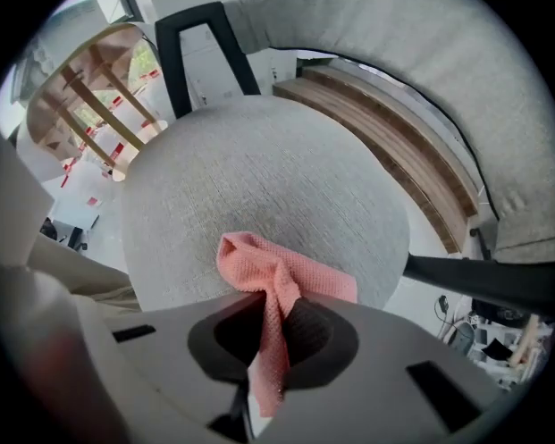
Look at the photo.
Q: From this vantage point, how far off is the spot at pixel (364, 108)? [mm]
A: About 686mm
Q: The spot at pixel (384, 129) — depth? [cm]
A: About 62.5cm
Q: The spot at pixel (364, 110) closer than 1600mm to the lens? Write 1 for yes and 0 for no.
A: 1
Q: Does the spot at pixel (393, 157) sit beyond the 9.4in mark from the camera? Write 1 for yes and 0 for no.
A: 1
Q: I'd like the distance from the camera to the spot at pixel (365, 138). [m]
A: About 0.623m
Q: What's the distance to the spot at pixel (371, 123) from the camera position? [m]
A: About 0.636m
